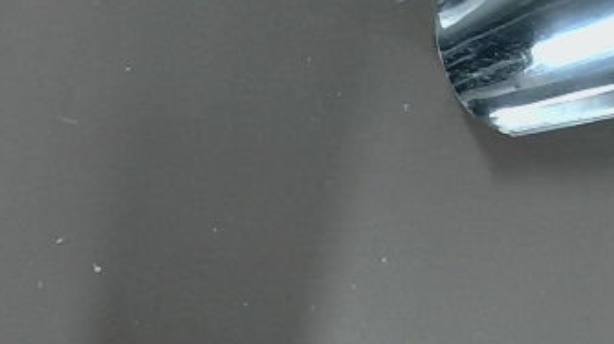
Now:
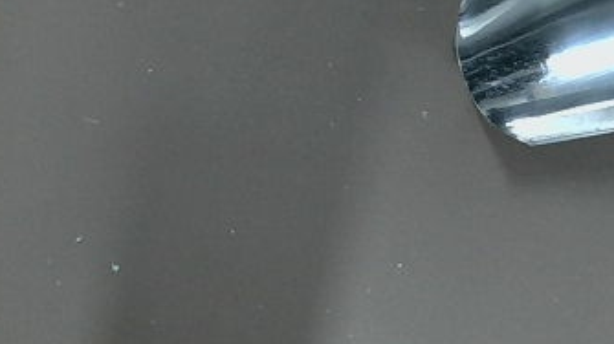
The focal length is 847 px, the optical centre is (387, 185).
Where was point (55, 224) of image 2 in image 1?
[36, 225]
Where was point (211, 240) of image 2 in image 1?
[194, 238]
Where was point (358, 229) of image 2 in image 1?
[342, 224]
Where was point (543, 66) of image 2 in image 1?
[524, 56]
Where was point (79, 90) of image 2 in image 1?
[57, 90]
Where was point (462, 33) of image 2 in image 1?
[442, 24]
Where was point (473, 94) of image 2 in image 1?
[454, 85]
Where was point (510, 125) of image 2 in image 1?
[492, 116]
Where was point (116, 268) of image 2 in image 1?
[98, 268]
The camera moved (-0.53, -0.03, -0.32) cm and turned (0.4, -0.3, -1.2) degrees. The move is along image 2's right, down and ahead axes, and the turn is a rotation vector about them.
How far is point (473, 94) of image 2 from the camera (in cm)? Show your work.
In image 1: (454, 85)
Lens distortion: small
Corrected for the turn = (454, 85) rotated by (-0.4, 0.3, 1.2) degrees = (460, 92)
Disparity in x = 460 - 473 = -13 px
Pixels from centre = 460 - 387 = 73 px
Depth = (focal length * move right - pixels from centre * move ahead) / disparity = (847 * (-0.53) - 73 * (-0.32)) / (-13) = (-448.91 - (-23.36)) / (-13) = -425.55 / (-13) = 32.7 cm
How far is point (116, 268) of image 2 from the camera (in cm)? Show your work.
In image 1: (98, 268)
Lens distortion: small
Corrected for the turn = (98, 268) rotated by (-0.4, 0.3, 1.2) degrees = (101, 268)
Disparity in x = 101 - 116 = -15 px
Pixels from centre = 101 - 387 = -286 px
Depth = (focal length * move right - pixels from centre * move ahead) / disparity = (847 * (-0.53) - (-286) * (-0.32)) / (-15) = (-448.91 - 91.52) / (-15) = -540.43 / (-15) = 36.0 cm
